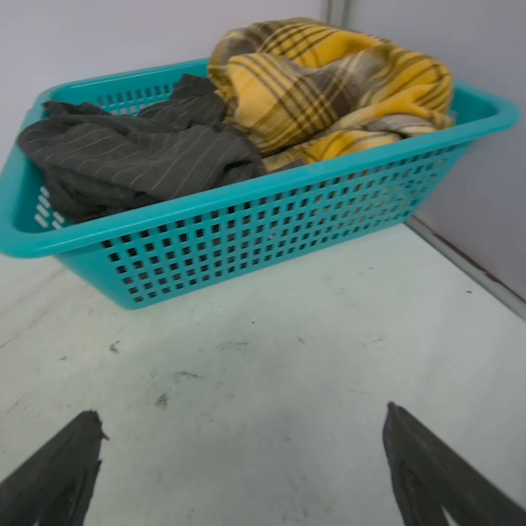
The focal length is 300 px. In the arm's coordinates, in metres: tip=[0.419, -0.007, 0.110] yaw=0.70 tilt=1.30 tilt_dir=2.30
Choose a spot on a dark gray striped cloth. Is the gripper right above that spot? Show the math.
Dark gray striped cloth: pixel (140, 154)
Where the gripper would land: (253, 497)
Error right in the picture ≈ -0.069 m
Error up in the picture ≈ 0.172 m
Picture right, in the arm's axes = (cos(yaw), sin(yaw)) = (cos(0.70), sin(0.70)) = (0.765, 0.644)
Picture up, in the arm's axes = (-sin(yaw), cos(yaw)) = (-0.644, 0.765)
Move = error right * picture right + error up * picture up = -0.069 * (0.765, 0.644) + 0.172 * (-0.644, 0.765) = (-0.164, 0.087) m
Goal = tip + move = (0.419, -0.007) + (-0.164, 0.087) = (0.255, 0.080) m
Length of the move = sqrt((-0.164)^2 + 0.087^2) = 0.186 m
Lined up (within 0.02 m)? 0.186 >= 0.02, so no
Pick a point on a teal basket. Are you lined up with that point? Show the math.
Teal basket: pixel (140, 218)
Where the gripper would land: (253, 497)
Error right in the picture ≈ -0.049 m
Error up in the picture ≈ 0.092 m
Picture right, in the arm's axes = (cos(yaw), sin(yaw)) = (cos(0.70), sin(0.70)) = (0.765, 0.644)
Picture up, in the arm's axes = (-sin(yaw), cos(yaw)) = (-0.644, 0.765)
Move = error right * picture right + error up * picture up = -0.049 * (0.765, 0.644) + 0.092 * (-0.644, 0.765) = (-0.097, 0.039) m
Goal = tip + move = (0.419, -0.007) + (-0.097, 0.039) = (0.322, 0.032) m
Length of the move = sqrt((-0.097)^2 + 0.039^2) = 0.105 m
Lined up (within 0.02 m)? 0.105 >= 0.02, so no
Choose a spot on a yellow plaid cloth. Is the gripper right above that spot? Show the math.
Yellow plaid cloth: pixel (332, 82)
Where the gripper would land: (253, 497)
Error right in the picture ≈ 0.085 m
Error up in the picture ≈ 0.239 m
Picture right, in the arm's axes = (cos(yaw), sin(yaw)) = (cos(0.70), sin(0.70)) = (0.765, 0.644)
Picture up, in the arm's axes = (-sin(yaw), cos(yaw)) = (-0.644, 0.765)
Move = error right * picture right + error up * picture up = 0.085 * (0.765, 0.644) + 0.239 * (-0.644, 0.765) = (-0.089, 0.238) m
Goal = tip + move = (0.419, -0.007) + (-0.089, 0.238) = (0.330, 0.231) m
Length of the move = sqrt((-0.089)^2 + 0.238^2) = 0.254 m
Lined up (within 0.02 m)? 0.254 >= 0.02, so no
